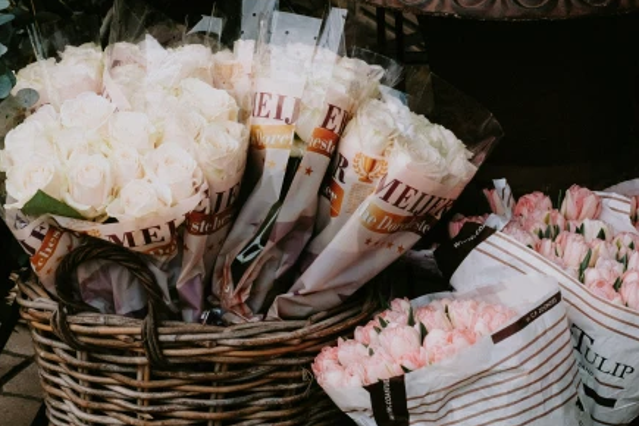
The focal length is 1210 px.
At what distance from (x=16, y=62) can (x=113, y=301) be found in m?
0.55

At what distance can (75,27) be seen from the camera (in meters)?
2.46

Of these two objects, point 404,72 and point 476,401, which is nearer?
point 476,401

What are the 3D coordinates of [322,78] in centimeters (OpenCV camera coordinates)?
(1, -24, 214)

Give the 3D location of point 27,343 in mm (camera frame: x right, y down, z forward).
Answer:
(-838, 373, 3499)

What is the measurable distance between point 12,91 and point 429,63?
3.15 ft

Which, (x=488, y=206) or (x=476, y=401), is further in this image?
(x=488, y=206)

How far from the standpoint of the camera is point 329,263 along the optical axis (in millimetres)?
2109

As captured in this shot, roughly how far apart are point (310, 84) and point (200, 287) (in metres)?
0.41

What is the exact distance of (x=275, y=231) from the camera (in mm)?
2128

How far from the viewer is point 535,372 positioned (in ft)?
6.33

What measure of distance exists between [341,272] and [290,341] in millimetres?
153

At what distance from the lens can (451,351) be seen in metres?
1.94

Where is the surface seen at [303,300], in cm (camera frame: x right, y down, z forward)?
(-3, 16, 216)

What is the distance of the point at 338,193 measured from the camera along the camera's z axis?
7.06ft

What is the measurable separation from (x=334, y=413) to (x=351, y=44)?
2.39ft

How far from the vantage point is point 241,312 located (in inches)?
86.3

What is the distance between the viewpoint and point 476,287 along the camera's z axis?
2.18m

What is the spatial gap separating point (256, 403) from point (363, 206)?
404 millimetres

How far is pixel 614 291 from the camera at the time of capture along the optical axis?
2.10m

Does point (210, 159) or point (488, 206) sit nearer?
point (210, 159)
